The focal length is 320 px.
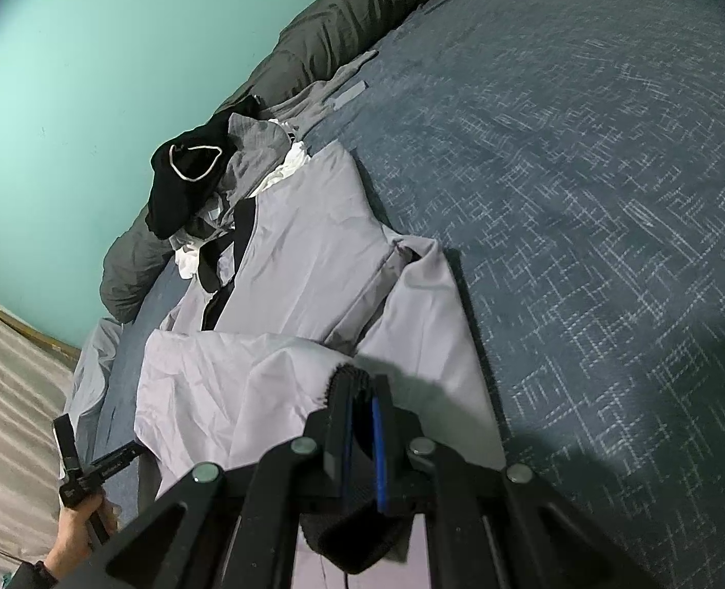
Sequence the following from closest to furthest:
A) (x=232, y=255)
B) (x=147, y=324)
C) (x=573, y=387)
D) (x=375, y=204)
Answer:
1. (x=573, y=387)
2. (x=375, y=204)
3. (x=232, y=255)
4. (x=147, y=324)

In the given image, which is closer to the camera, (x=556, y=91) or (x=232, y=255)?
(x=556, y=91)

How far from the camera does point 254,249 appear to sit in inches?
15.88

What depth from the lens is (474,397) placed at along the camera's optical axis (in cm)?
12.3

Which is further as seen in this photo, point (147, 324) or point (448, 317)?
point (147, 324)

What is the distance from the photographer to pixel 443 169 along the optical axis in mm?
238

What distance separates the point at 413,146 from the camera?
285 mm

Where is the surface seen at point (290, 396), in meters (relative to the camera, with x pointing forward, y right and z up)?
(0.141, -0.034, -0.048)

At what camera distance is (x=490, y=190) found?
0.19 metres

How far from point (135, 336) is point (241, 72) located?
39.96 inches

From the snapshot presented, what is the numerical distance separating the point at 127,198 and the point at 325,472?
150.6 cm

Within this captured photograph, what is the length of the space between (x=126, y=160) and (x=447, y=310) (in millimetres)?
1425

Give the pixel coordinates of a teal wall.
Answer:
(79, 81)

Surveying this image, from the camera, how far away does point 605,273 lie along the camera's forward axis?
111 mm

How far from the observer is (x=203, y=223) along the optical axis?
58.9 cm

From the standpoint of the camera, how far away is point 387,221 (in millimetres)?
260

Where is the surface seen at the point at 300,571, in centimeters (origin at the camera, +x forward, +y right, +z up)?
(12.9, -3.6, -16.1)

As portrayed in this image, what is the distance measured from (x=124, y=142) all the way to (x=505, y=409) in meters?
1.46
